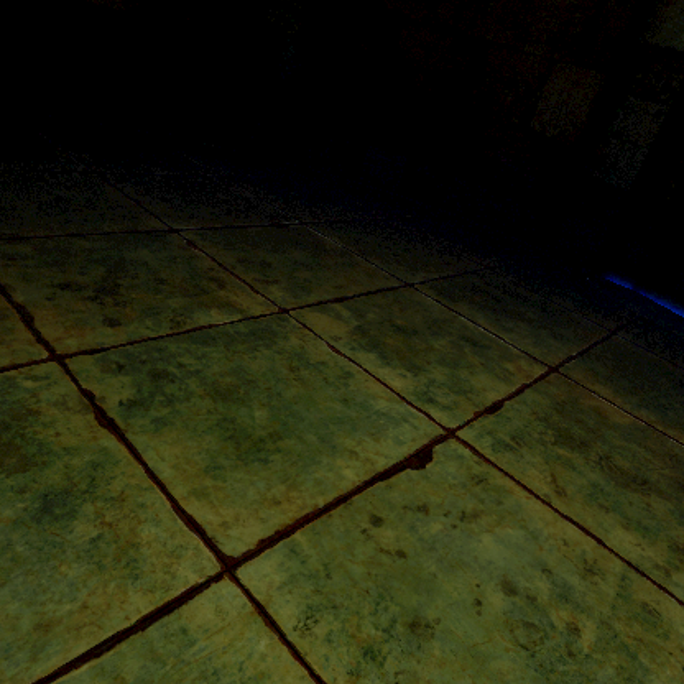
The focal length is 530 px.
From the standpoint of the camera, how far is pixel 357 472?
189 cm

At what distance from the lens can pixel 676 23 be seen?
4031 millimetres

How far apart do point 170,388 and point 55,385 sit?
384 mm

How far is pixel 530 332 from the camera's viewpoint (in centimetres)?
341

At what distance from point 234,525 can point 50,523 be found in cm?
48

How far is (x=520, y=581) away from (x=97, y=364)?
1.70 m

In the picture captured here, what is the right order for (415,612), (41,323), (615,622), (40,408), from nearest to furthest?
(415,612) < (615,622) < (40,408) < (41,323)

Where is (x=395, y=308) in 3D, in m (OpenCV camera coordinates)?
(0.33, -0.21, 3.22)

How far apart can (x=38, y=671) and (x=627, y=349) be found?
364cm

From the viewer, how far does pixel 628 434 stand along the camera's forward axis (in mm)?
2576

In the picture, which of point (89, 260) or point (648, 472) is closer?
point (648, 472)

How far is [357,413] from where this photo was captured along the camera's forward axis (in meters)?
2.20

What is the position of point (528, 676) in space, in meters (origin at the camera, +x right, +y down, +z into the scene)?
(0.50, 0.88, 1.38)

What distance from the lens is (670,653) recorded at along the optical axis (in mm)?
1534

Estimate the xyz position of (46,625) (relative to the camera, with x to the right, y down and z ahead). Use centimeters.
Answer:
(-67, 64, 123)

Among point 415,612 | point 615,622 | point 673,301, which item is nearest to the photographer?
point 415,612

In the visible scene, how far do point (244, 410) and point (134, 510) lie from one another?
1.93 ft

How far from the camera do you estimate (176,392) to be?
6.71ft

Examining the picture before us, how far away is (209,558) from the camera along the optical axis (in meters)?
1.47

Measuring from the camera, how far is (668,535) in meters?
1.99

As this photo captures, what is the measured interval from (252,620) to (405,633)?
1.33 ft

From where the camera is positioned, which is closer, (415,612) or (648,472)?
(415,612)

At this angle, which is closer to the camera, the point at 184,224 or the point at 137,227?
the point at 137,227
